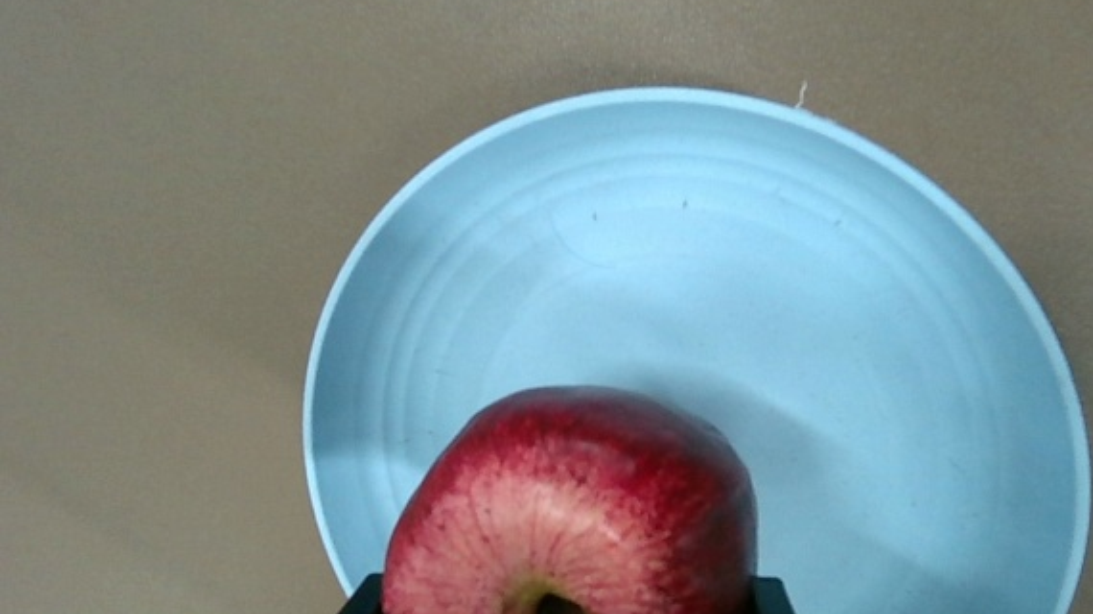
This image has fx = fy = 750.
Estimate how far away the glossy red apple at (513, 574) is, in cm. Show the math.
Real span ≈ 6.6 cm
Edges: (386, 559), (742, 602)
Span in the image = √((742 - 386)² + (602 - 559)²) = 359 px
Distance from the camera = focal length · real span / span in the image = 750 · 6.6 / 359 = 13.8 cm
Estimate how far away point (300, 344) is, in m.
0.230
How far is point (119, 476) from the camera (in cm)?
26.1
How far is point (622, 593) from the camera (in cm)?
12.9
